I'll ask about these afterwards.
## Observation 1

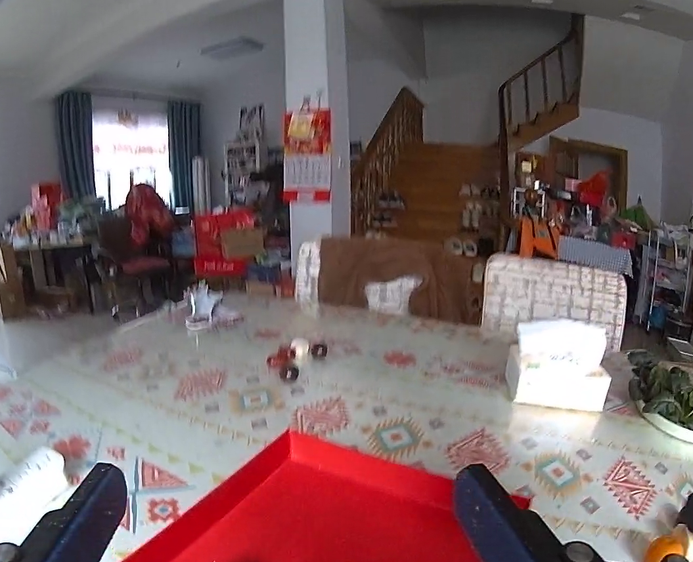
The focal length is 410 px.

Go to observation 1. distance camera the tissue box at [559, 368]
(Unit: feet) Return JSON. {"estimate_ft": 1.5}
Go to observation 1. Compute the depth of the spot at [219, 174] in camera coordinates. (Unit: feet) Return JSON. {"estimate_ft": 23.1}
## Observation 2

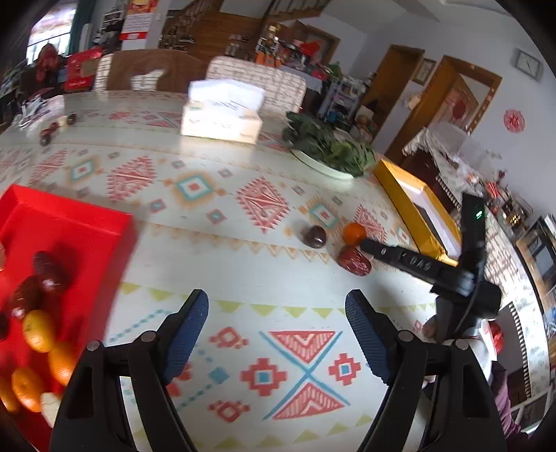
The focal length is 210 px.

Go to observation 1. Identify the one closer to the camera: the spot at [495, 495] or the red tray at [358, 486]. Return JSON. {"estimate": "spot at [495, 495]"}
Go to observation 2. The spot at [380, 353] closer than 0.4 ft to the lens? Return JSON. {"estimate": true}
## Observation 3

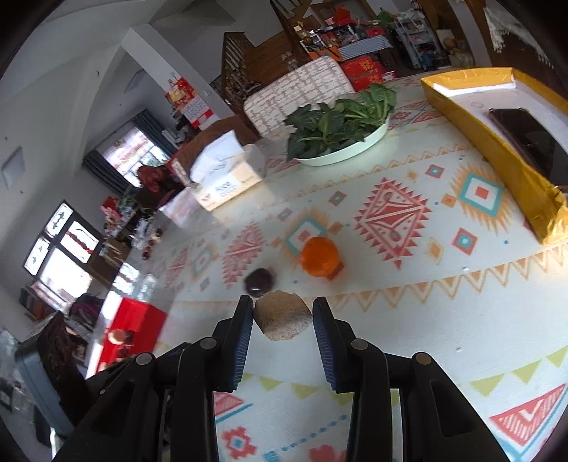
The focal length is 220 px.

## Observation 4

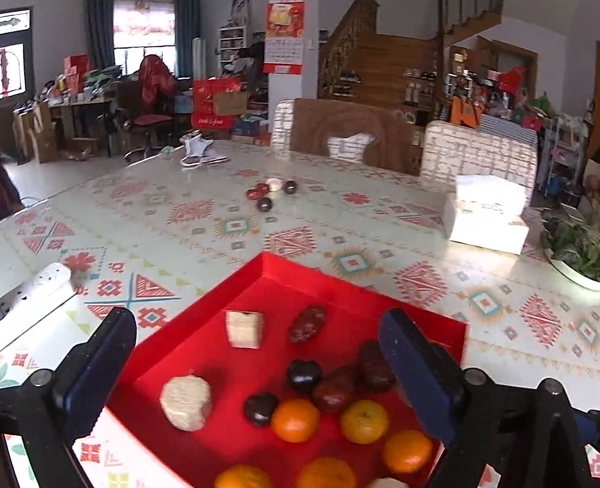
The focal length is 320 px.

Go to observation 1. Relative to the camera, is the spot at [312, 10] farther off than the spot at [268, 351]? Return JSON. {"estimate": true}
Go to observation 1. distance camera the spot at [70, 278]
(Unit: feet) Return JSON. {"estimate_ft": 11.0}
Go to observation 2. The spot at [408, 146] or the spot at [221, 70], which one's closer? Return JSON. {"estimate": "spot at [221, 70]"}
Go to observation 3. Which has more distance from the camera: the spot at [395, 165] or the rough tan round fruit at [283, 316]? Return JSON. {"estimate": "spot at [395, 165]"}
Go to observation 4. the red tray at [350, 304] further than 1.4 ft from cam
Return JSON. {"estimate": false}
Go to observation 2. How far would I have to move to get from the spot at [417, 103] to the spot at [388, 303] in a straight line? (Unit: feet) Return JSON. {"estimate_ft": 9.6}
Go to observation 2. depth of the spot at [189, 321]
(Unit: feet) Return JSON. {"estimate_ft": 0.3}
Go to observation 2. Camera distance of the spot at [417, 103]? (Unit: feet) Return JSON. {"estimate_ft": 6.2}
